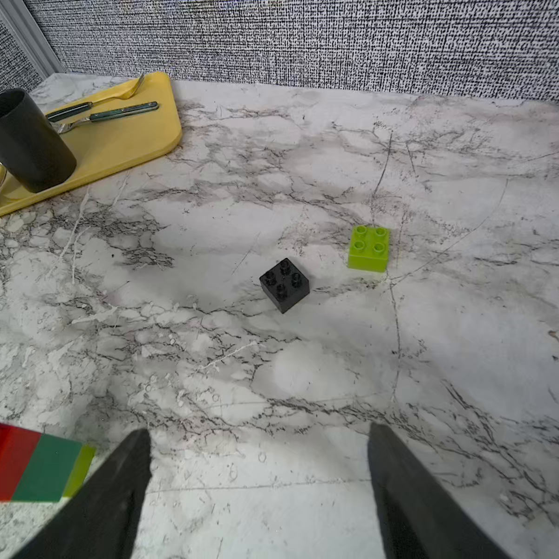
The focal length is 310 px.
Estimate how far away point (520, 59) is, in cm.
35.6
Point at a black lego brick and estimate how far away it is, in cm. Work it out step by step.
Position in the image: (284, 282)
Edge pixels: (272, 268), (298, 301)
Apparent span = sqrt((298 - 272)^2 + (301 - 268)^2) = 42 px
True span ≈ 3.6 cm
Depth = focal length * true span / apparent span = 310 * 3.6 / 42 = 26.6 cm
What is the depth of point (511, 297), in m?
0.25
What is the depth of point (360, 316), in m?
0.26
